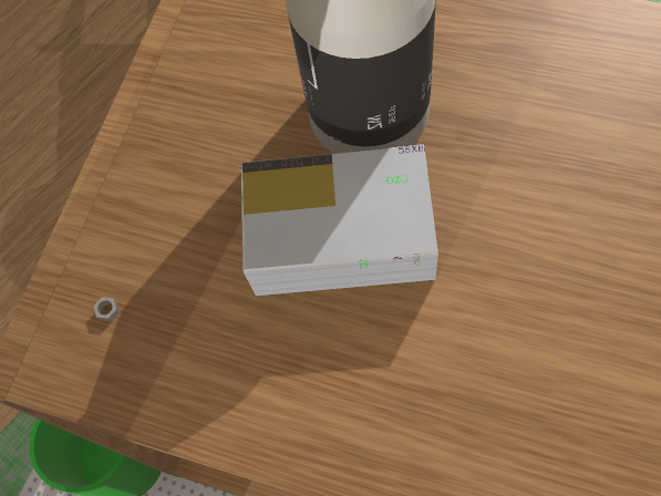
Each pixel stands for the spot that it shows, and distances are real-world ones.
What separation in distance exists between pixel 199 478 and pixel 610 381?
37.0 centimetres

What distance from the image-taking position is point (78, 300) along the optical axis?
361 millimetres

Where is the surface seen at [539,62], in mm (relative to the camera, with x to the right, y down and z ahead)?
(104, -92, 389)

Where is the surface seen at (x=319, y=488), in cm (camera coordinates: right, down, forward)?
(-0.5, 9.9, 31.9)

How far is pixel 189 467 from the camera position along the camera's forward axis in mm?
603

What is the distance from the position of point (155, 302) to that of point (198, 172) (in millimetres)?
69

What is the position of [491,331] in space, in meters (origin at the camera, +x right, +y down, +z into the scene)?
(0.070, 0.036, 0.339)

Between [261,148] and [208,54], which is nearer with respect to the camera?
[261,148]

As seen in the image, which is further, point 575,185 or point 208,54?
point 208,54

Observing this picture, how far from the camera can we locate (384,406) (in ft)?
1.083

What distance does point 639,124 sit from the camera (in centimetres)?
37.1

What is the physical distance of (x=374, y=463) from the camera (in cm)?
32.1

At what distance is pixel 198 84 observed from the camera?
1.319 feet

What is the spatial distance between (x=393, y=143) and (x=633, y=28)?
140 mm

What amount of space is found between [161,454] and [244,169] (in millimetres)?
297

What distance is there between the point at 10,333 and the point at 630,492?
0.276m

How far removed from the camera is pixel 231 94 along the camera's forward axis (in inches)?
15.67

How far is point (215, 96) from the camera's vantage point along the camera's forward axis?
39.8 cm

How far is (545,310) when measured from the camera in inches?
13.39

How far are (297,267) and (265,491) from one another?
322mm
